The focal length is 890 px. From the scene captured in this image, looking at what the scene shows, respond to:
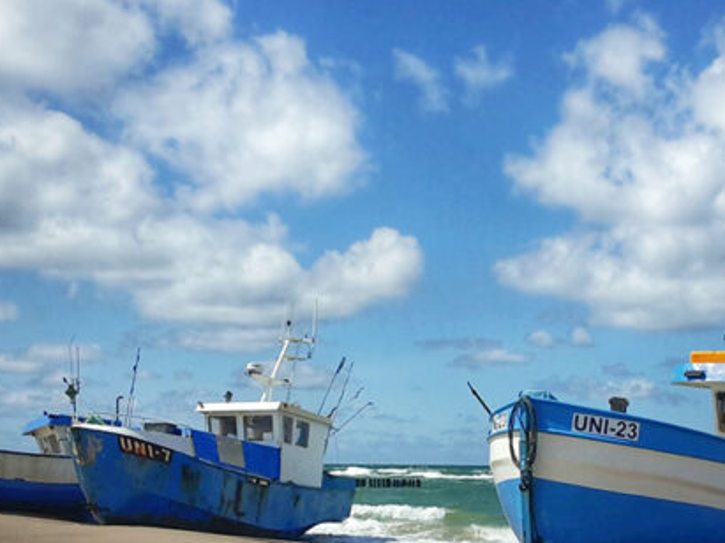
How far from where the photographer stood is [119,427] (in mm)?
24461

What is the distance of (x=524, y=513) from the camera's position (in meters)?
11.0

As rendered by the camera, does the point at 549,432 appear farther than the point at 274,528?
No

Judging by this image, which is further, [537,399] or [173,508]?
[173,508]

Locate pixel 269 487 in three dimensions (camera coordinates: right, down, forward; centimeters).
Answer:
(-262, 616, 2521)

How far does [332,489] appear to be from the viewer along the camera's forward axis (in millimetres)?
28704

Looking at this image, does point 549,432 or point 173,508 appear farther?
point 173,508

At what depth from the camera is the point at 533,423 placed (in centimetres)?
1087

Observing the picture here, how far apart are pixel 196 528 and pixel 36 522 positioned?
420 centimetres

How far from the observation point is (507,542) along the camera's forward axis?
2654cm

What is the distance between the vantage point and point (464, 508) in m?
49.4

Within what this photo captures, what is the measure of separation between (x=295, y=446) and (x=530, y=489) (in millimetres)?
16804

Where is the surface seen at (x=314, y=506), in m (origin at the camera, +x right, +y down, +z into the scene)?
(-1.45, 7.35, 27.51)

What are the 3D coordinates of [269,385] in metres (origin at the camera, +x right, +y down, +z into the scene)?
(-2.99, 3.74, 29.00)

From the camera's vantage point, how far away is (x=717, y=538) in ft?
37.6

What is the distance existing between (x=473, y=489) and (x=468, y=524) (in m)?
39.0

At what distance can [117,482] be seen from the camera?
22.6 m

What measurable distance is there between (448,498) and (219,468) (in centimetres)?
3949

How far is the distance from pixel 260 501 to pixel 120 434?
4690 mm

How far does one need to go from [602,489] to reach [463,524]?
2590cm

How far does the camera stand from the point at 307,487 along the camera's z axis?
27.0 m
